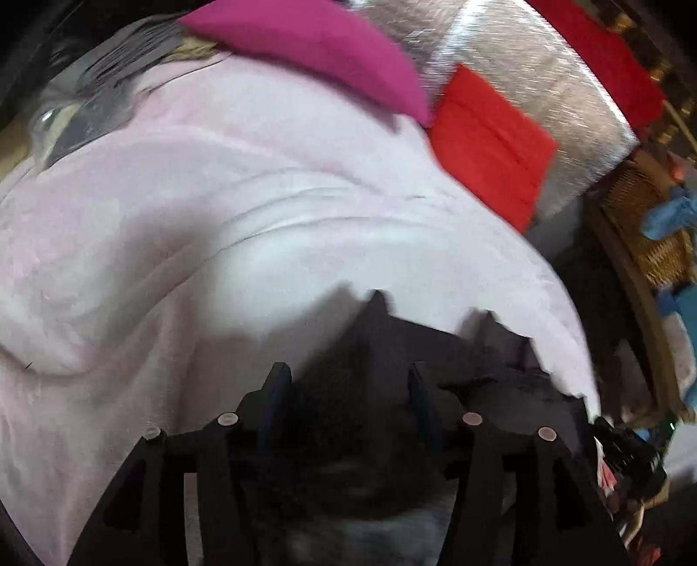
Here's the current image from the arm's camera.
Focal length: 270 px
(1) Please tell me the depth of the red folded cloth located at (488, 144) as seen from the camera. In m, please. Round it.
Solution: About 0.51 meters.
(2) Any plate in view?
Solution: No.
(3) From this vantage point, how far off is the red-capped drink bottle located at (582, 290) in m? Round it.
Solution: I don't see the red-capped drink bottle anywhere in the frame.
(4) How far does the camera sit from pixel (275, 388) in m? Round it.
Solution: About 0.10 meters.
(5) What's the range from the camera to pixel (248, 234) in m? Round it.
Solution: About 0.19 meters.
